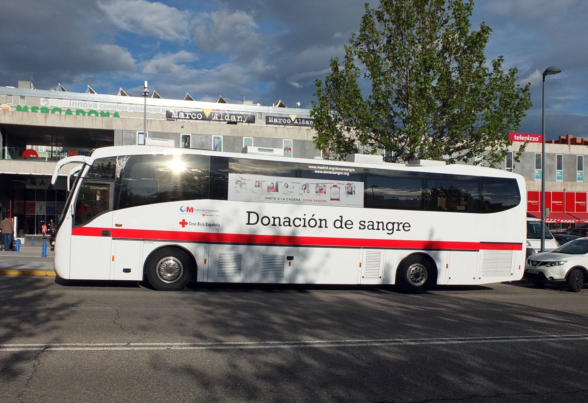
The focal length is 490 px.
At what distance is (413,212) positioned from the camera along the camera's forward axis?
1295 centimetres

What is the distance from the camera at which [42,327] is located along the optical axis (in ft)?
22.8

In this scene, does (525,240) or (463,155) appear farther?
(463,155)

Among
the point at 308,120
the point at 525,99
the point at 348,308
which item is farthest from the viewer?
the point at 308,120

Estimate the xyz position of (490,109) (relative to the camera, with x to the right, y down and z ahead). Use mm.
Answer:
(7690, -3583, 19031)

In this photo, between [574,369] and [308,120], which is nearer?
[574,369]

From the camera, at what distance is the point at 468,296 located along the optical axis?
1279cm

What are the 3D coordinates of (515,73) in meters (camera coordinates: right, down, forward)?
(8.74, -5.06, 19.19)

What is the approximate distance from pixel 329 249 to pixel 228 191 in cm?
294

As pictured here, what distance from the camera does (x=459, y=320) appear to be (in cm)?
886

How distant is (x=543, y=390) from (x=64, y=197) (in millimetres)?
35421

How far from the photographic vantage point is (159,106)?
5503cm

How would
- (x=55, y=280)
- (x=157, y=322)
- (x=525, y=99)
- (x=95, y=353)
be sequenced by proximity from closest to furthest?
(x=95, y=353) → (x=157, y=322) → (x=55, y=280) → (x=525, y=99)

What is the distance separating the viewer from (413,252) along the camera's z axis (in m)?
12.9

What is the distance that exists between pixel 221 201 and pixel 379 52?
36.7 feet

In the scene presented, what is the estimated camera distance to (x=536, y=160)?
145ft

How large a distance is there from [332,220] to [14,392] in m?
8.79

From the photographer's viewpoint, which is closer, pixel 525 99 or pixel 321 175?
pixel 321 175

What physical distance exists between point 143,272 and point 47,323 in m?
4.17

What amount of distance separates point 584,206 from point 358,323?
149ft

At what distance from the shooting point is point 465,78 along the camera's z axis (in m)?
18.9

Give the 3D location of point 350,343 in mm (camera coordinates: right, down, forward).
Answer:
(786, 1967, 6742)

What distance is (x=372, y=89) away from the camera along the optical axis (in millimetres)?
19250
